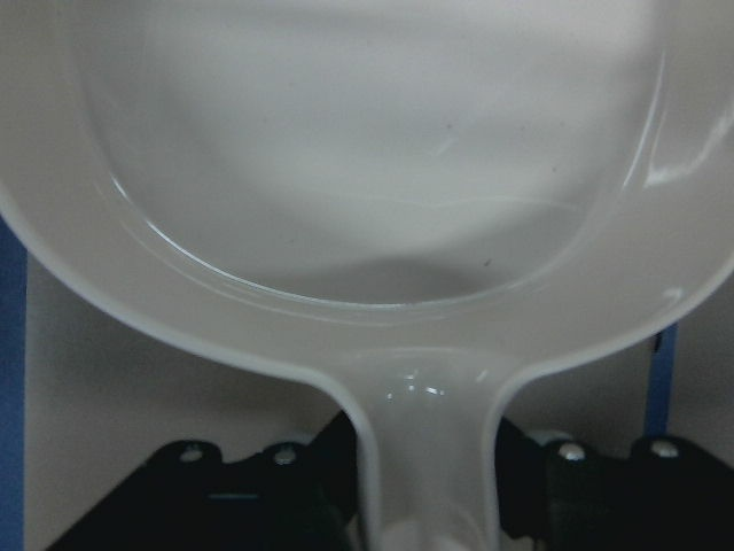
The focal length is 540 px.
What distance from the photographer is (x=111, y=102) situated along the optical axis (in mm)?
163

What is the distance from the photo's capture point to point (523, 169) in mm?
183

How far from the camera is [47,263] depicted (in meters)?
0.132

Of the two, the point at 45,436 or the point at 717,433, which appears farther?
the point at 717,433

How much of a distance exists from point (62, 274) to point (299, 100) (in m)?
0.086

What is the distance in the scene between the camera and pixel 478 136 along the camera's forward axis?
0.180 metres

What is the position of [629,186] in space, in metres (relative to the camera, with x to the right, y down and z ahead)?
(0.088, -0.030, 0.186)

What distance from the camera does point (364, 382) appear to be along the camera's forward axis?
135 mm

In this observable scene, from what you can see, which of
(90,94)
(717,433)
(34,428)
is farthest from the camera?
(717,433)

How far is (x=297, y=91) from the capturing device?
0.560ft

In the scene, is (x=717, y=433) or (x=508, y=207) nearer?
(x=508, y=207)

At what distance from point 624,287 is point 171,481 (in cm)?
13.9

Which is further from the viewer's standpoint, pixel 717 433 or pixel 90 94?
pixel 717 433

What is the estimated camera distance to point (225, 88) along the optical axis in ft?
0.552

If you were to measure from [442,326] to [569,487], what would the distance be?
0.074 metres

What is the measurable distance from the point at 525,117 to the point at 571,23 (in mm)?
34

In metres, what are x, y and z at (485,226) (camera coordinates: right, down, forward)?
(0.037, -0.016, 0.184)

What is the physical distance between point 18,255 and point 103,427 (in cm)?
6.4

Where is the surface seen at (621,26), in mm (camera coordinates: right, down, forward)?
(83, -84, 181)

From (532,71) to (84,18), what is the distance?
14.0 cm

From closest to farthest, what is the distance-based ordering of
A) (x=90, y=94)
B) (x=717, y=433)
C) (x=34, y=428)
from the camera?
1. (x=90, y=94)
2. (x=34, y=428)
3. (x=717, y=433)

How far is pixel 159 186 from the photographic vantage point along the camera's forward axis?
0.168 meters

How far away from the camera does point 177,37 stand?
6.48 inches
